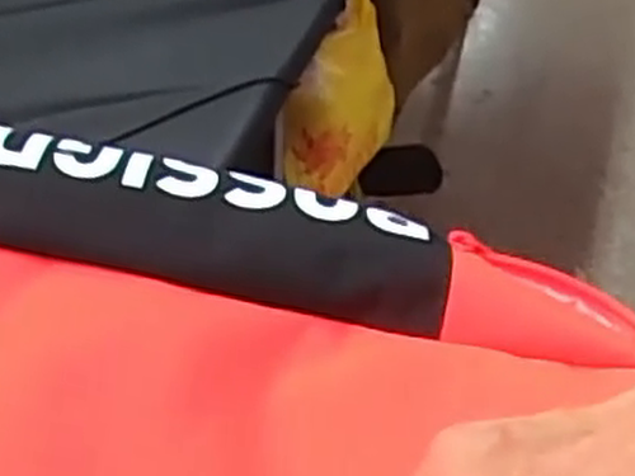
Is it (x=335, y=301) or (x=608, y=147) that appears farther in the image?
(x=608, y=147)

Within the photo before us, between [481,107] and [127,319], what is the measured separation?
1.382 metres

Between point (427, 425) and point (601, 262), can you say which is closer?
point (427, 425)

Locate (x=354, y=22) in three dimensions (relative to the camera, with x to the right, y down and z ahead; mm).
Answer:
(30, -177, 804)

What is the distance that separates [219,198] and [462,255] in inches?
3.89

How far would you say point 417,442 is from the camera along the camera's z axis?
332mm

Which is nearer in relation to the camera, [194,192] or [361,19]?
[194,192]

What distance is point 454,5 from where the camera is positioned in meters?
1.255

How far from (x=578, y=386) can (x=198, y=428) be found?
0.441 feet

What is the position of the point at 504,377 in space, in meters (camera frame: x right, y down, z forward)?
(0.066, 0.050, 0.359)

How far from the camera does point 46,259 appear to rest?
36.8 centimetres

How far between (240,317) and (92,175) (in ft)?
0.276

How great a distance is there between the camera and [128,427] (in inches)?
12.71

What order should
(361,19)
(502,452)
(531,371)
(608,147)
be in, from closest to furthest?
(502,452), (531,371), (361,19), (608,147)

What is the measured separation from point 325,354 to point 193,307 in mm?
52

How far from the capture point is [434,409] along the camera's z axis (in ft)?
1.122

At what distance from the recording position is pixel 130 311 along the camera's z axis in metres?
0.357

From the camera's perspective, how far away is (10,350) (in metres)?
0.335

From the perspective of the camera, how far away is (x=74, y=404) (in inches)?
12.80

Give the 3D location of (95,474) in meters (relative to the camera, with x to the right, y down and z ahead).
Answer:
(-0.070, 0.075, 0.308)

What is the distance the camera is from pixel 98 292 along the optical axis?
1.184 ft

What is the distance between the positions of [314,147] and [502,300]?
47.7 cm

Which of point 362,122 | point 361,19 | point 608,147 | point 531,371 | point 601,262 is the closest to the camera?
point 531,371
